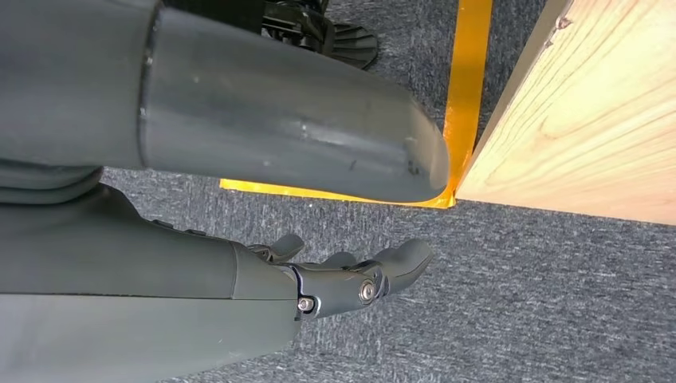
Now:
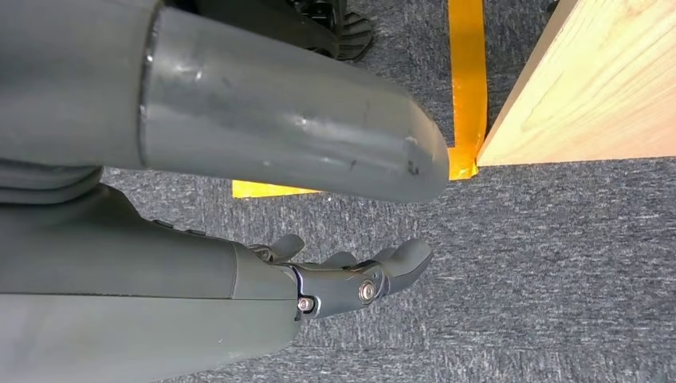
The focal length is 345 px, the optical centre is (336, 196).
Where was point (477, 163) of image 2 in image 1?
[456, 195]
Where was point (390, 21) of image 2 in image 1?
[396, 41]
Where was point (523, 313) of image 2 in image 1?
[473, 345]
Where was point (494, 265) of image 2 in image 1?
[455, 295]
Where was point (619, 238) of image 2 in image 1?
[574, 291]
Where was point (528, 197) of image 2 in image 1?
[498, 236]
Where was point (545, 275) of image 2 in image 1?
[500, 313]
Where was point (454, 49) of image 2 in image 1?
[453, 80]
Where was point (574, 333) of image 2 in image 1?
[517, 371]
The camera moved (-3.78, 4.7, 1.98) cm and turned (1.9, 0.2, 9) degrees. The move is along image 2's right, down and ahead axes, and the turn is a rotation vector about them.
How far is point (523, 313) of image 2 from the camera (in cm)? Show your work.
Same point in image 1: (473, 345)
Lens distortion: small
Corrected for the turn = (473, 345) rotated by (-1.9, -0.2, -9) degrees = (496, 335)
Shift in x = 496 - 523 = -27 px
Pixels from centre = 496 - 336 = 160 px
Depth = (focal length * move right - pixels from centre * move ahead) / shift = (345 * (-3.78) - 160 * 1.98) / (-27) = (-1304.1 - 316.8) / (-27) = -1620.9 / (-27) = 60.0 cm
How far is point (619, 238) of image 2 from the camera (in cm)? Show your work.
Same point in image 1: (574, 291)
Lens distortion: small
Corrected for the turn = (574, 291) rotated by (-1.9, -0.2, -9) degrees = (587, 264)
Shift in x = 587 - 619 = -32 px
Pixels from centre = 587 - 336 = 251 px
Depth = (focal length * move right - pixels from centre * move ahead) / shift = (345 * (-3.78) - 251 * 1.98) / (-32) = (-1304.1 - 496.98) / (-32) = -1801.08 / (-32) = 56.3 cm
